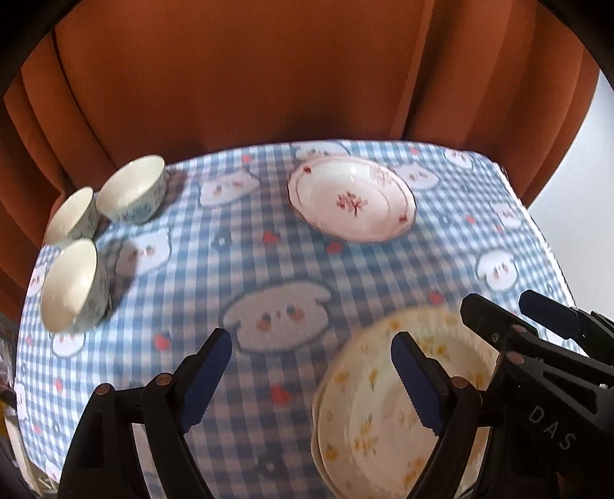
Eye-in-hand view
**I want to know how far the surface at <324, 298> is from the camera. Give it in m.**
approximately 0.250 m

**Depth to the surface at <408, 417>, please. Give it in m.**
approximately 0.173 m

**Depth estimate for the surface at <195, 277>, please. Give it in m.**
approximately 0.256 m

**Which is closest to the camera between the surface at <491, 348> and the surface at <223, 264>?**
the surface at <491, 348>

